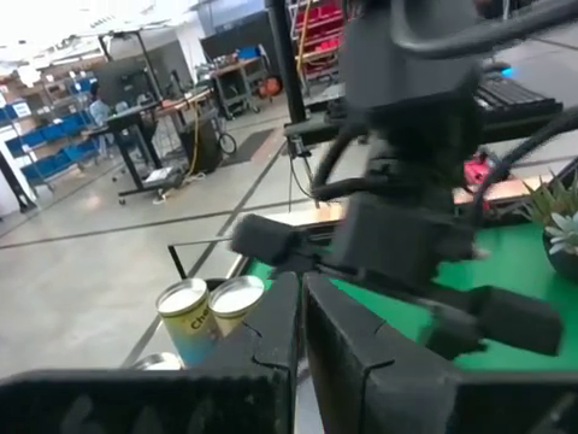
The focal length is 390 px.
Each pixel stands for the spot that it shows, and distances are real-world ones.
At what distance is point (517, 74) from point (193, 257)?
2.212 metres

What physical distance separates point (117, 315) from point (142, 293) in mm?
213

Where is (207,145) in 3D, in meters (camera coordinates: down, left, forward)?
(-0.849, 0.972, 4.590)

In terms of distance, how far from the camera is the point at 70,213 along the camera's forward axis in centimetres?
462.0

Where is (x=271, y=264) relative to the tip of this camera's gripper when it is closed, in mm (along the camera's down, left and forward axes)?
(10, 15, 137)

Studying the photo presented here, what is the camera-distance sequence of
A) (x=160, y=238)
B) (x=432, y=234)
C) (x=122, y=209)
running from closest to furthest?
(x=432, y=234)
(x=160, y=238)
(x=122, y=209)

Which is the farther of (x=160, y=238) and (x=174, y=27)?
(x=174, y=27)

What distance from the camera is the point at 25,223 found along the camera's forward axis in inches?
187.51

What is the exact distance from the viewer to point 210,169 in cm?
463.8

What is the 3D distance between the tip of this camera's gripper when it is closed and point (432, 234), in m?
0.097

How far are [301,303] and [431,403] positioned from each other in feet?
0.167

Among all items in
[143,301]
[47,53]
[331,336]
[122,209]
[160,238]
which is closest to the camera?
[331,336]

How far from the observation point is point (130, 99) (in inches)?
158.66

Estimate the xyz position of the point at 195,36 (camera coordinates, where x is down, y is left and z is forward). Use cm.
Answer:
(-261.6, 136.4, 559.4)

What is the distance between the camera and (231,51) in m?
5.600

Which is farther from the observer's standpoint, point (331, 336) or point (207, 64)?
point (207, 64)

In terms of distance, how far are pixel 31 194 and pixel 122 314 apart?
3.992 meters

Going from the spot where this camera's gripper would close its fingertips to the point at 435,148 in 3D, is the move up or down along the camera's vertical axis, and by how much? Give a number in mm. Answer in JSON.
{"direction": "up", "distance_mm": 57}

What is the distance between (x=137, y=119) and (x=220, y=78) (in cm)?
200.2

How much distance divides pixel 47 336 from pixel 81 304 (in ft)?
0.996

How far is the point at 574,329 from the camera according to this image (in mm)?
460

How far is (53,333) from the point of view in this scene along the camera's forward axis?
7.672ft

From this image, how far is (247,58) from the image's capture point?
225.08 inches

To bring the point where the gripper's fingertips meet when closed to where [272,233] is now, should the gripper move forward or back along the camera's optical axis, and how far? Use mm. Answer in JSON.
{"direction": "forward", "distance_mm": 136}

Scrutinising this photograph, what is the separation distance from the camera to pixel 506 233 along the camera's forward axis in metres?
0.656

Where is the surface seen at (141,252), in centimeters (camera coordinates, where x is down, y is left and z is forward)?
(29.0, 120.6, 310.4)

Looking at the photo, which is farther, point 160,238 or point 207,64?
point 207,64
